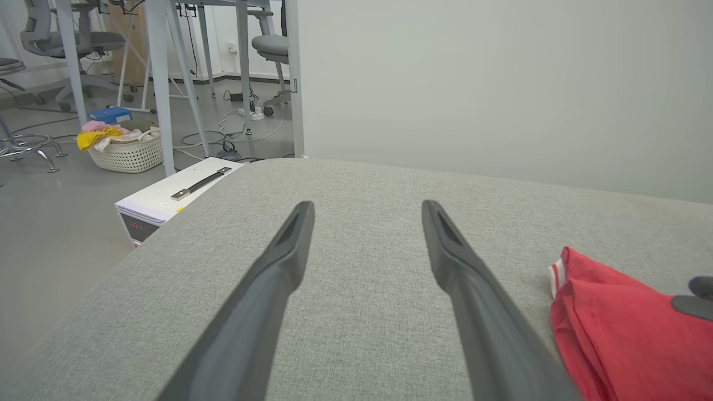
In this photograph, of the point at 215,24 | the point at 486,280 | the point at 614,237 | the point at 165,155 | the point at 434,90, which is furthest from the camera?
the point at 215,24

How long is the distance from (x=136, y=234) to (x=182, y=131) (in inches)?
45.08

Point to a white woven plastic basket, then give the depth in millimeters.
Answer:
(128, 159), 1119 millimeters

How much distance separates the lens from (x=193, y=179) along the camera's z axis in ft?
2.683

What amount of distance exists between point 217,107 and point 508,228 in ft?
7.515

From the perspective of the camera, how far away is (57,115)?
6.245 ft

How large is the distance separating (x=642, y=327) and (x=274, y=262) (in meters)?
0.283

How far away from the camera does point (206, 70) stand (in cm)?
247.2

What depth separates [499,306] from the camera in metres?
0.065

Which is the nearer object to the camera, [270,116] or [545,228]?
[545,228]

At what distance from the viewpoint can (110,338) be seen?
215 mm

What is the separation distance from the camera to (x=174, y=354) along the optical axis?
0.672 feet

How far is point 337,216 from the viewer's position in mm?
350

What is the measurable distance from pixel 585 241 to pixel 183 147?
1658 mm

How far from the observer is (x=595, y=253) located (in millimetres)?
302

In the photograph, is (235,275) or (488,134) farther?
(488,134)

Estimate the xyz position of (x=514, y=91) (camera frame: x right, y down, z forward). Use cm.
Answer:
(36.3, -22.7, 61.1)

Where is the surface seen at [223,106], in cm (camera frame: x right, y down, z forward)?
(-105.1, -66.7, 214.2)
